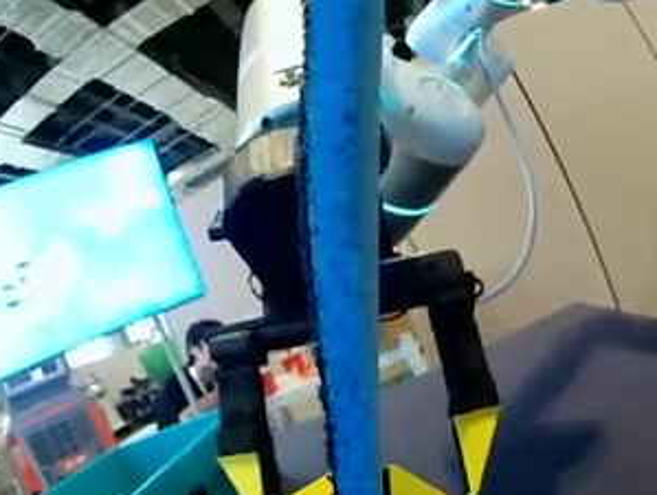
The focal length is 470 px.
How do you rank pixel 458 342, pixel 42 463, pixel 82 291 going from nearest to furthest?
1. pixel 458 342
2. pixel 82 291
3. pixel 42 463

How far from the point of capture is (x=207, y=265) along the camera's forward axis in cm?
261.7

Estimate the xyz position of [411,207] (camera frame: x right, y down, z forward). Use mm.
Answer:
(72, -35, 398)

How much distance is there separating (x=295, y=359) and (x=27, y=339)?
1199 millimetres

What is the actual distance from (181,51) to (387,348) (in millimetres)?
5660

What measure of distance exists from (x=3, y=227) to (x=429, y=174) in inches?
60.56

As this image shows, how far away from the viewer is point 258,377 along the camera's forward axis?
0.717ft

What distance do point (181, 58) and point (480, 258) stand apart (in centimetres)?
551.9

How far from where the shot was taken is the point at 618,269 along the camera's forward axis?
75.30 inches

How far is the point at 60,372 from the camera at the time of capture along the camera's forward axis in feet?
9.21

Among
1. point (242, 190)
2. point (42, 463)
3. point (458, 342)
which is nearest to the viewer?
point (242, 190)

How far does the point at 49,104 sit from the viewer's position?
16.541 feet

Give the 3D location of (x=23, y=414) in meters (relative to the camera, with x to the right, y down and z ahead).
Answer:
(-2.056, 1.032, 2.449)

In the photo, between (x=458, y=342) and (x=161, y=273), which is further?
(x=161, y=273)

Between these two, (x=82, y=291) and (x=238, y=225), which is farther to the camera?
(x=82, y=291)

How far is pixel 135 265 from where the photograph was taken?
153.0 cm

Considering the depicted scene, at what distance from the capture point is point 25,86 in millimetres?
4540

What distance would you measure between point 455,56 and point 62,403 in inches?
124.21

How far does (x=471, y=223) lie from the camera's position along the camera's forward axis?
204.9 centimetres

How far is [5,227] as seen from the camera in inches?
52.09

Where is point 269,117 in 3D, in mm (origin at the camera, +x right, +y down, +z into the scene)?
(-33, -70, 244)

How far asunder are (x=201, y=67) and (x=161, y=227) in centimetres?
550.2

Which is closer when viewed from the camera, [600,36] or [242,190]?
[242,190]
